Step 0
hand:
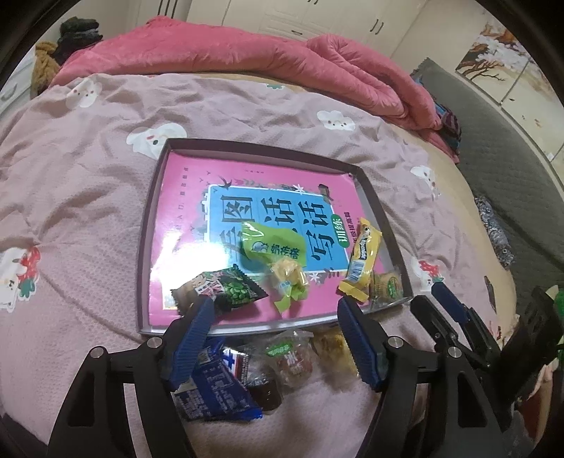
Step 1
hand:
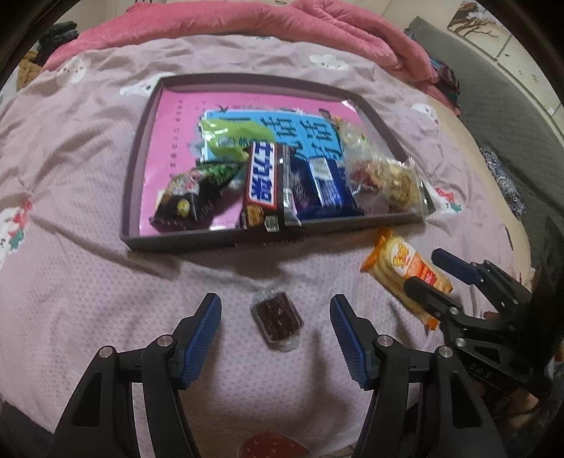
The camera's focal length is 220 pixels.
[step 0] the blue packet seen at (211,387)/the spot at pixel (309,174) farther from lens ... the spot at pixel (309,174)
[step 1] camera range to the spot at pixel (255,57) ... 28.3 cm
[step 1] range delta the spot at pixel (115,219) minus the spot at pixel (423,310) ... -2.6 cm
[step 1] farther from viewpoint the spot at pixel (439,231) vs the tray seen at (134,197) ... the spot at pixel (439,231)
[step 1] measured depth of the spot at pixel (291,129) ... 23.1 cm
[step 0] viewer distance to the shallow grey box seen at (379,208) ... 30.4 cm
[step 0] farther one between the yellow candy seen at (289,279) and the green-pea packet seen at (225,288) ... the yellow candy
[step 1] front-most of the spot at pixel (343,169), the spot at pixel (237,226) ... the spot at pixel (237,226)
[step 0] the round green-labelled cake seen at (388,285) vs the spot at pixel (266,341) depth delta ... 7.0 cm
